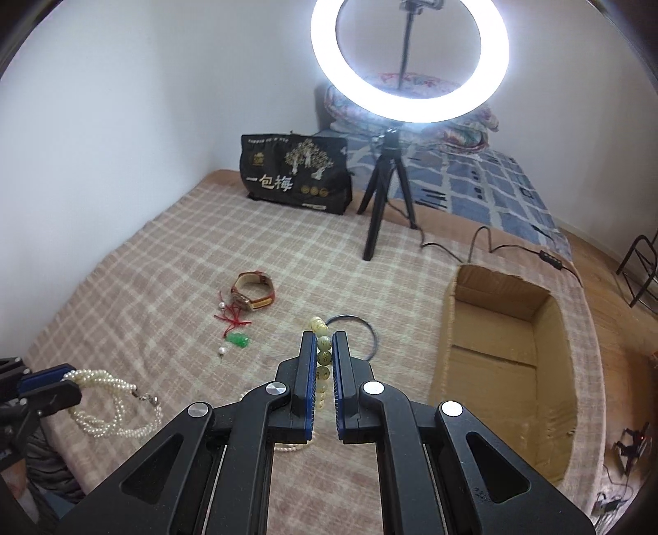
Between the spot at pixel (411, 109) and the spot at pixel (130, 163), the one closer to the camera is the spot at pixel (411, 109).
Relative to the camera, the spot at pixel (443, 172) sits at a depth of 72.0 cm.
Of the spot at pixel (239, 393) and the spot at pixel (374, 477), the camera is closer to the spot at pixel (374, 477).
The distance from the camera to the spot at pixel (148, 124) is 38.3 cm.
